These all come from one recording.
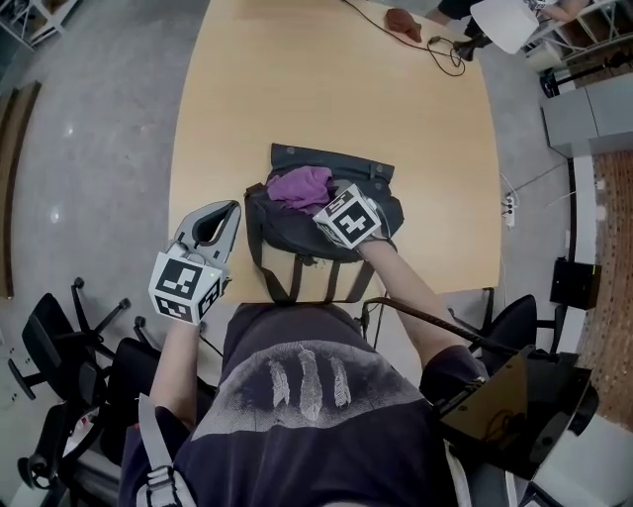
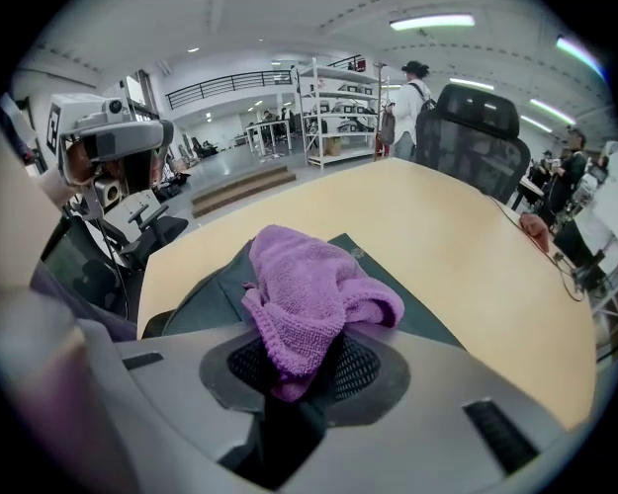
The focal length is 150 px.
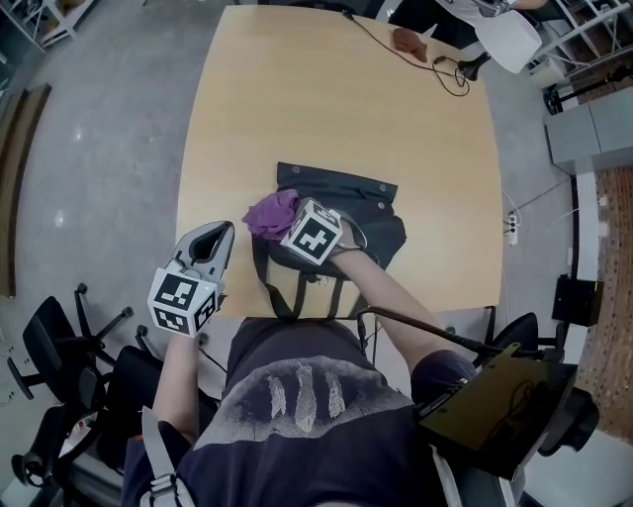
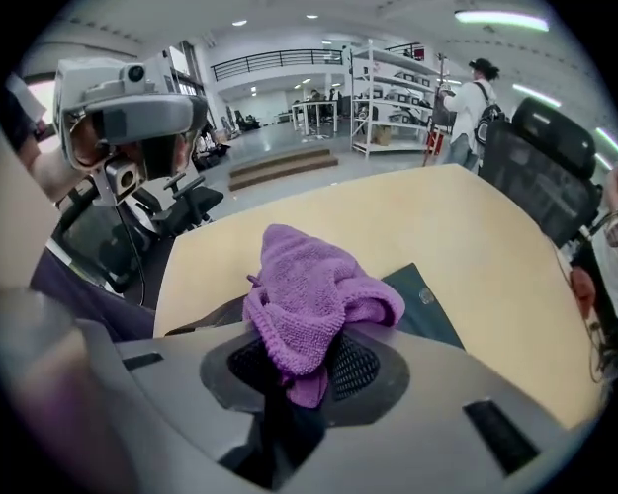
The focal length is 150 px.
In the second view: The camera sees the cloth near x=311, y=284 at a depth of 0.089 m.
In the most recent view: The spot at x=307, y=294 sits 0.085 m from the camera.
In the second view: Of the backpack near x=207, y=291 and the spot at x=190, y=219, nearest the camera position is the backpack near x=207, y=291.
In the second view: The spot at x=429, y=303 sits 0.150 m from the camera.
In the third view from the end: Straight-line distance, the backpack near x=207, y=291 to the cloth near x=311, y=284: 0.111 m.
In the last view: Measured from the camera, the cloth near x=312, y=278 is 0.092 m away.
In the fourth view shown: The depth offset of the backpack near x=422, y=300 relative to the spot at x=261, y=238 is -0.107 m.
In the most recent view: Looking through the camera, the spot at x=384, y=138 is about 2.281 m away.
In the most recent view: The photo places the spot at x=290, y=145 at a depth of 2.885 m.
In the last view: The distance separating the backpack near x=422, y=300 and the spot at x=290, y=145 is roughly 3.606 m.
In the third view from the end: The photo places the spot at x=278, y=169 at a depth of 2.651 m.
